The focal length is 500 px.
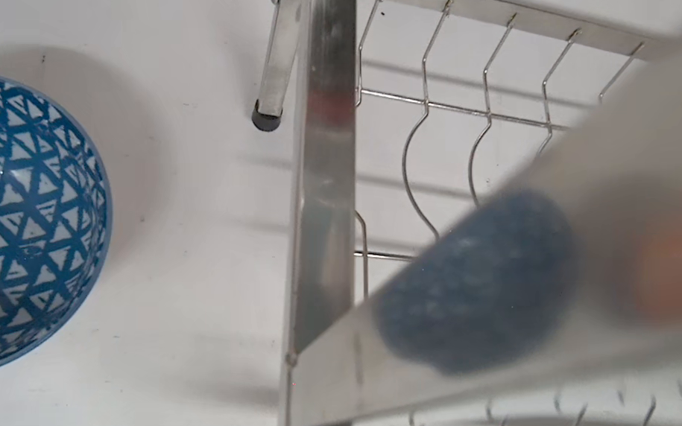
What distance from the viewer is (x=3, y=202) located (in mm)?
230

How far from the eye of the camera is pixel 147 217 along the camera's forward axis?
258 millimetres

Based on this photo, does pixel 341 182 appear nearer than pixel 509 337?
No

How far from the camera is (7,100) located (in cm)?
20.9

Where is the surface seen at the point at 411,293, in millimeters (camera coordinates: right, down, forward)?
(8, 9, 62)

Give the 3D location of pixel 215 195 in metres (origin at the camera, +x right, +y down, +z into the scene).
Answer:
(-0.070, -0.008, 0.271)

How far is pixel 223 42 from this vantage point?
30.3 cm

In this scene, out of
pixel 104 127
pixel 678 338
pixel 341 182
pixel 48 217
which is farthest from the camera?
pixel 104 127

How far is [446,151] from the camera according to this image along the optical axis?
0.318 metres

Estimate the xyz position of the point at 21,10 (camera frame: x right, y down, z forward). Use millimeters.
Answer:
(-179, -104, 276)

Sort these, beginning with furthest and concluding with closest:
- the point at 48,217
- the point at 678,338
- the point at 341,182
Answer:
1. the point at 48,217
2. the point at 341,182
3. the point at 678,338

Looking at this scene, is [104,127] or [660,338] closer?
[660,338]

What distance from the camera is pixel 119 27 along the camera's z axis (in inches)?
11.35

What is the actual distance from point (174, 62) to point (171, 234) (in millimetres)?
96

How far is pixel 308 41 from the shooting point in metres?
0.106

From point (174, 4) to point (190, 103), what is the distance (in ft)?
0.202

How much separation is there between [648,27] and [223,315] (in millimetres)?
366

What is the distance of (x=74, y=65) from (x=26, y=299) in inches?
4.96

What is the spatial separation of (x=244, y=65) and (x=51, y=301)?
16.4 cm

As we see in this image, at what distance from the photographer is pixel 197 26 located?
0.302 meters

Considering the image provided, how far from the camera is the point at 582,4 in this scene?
394mm

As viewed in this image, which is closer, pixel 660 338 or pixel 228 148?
pixel 660 338
